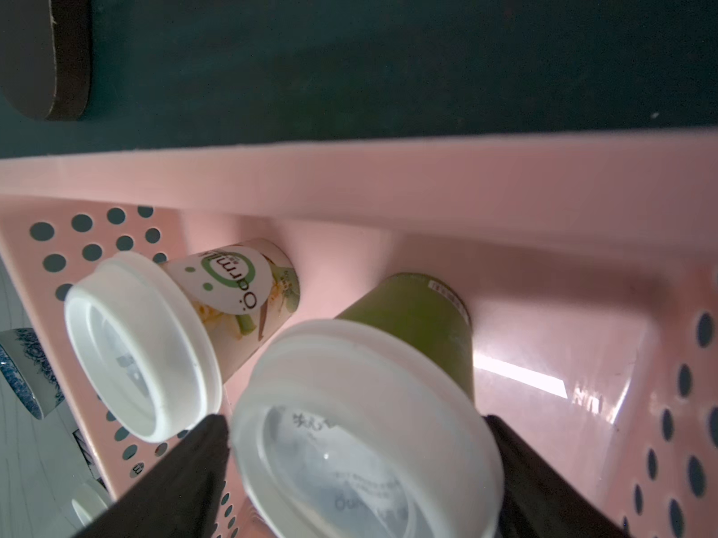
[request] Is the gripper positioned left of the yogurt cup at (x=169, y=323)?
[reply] Nope.
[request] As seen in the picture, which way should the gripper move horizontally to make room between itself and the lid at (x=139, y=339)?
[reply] Right.
